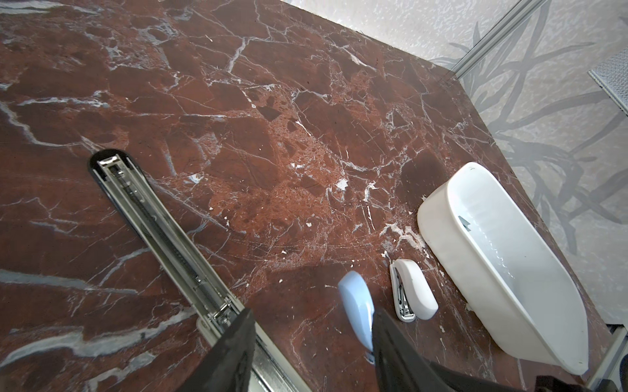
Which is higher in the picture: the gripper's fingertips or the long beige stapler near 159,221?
The long beige stapler near 159,221
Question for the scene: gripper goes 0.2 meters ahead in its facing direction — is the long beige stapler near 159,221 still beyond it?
No
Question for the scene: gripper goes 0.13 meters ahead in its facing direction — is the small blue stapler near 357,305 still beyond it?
No
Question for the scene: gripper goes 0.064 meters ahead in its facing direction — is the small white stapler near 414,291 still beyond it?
Yes
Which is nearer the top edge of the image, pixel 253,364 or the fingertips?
The fingertips
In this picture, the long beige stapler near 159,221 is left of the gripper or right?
Left
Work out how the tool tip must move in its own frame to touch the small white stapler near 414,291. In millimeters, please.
Right: 109 millimeters; down: 102 millimeters; forward: 102 millimeters
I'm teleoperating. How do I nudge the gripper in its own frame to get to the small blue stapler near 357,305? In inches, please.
Right: 1.5 inches; down: 2.5 inches; forward: 2.3 inches
